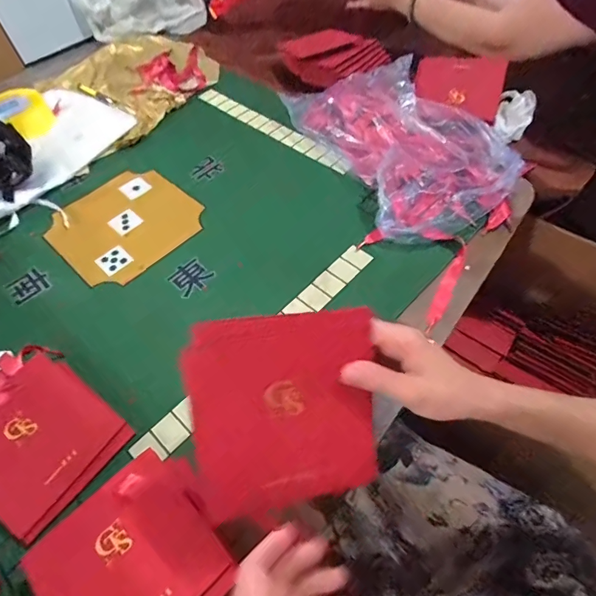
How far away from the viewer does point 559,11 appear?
634 millimetres

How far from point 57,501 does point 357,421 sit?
0.341m

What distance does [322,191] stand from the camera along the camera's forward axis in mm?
675

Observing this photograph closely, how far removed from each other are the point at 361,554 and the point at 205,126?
78.1cm

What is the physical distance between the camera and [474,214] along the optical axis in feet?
1.919

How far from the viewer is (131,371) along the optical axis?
0.520 metres

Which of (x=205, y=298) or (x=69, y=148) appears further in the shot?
(x=69, y=148)

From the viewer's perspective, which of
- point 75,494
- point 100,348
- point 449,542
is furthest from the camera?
point 100,348

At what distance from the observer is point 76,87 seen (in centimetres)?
88.9

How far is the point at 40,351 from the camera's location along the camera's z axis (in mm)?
494

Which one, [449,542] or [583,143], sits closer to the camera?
[449,542]

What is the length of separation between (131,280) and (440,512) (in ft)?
1.719

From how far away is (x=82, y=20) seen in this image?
202.1 cm

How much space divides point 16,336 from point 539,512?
2.346 ft

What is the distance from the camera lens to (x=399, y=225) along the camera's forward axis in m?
0.584

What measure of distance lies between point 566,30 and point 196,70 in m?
0.724

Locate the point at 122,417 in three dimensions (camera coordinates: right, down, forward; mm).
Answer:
(-208, 141, 478)

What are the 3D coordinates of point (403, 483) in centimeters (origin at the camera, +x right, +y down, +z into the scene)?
(13.9, 24.5, 53.3)

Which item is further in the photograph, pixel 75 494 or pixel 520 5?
pixel 520 5

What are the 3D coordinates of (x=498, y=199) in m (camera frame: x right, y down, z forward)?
(0.292, -0.144, 0.587)

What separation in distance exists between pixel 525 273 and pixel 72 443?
820 mm

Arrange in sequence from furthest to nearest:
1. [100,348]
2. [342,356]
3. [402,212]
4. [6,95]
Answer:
[6,95] > [402,212] > [100,348] > [342,356]

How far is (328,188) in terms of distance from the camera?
66.7 cm
